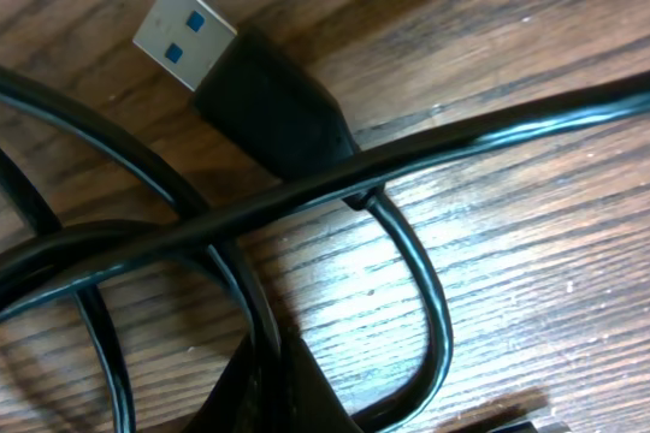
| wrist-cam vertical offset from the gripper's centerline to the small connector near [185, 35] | up by 71mm |
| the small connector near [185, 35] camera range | 65mm |
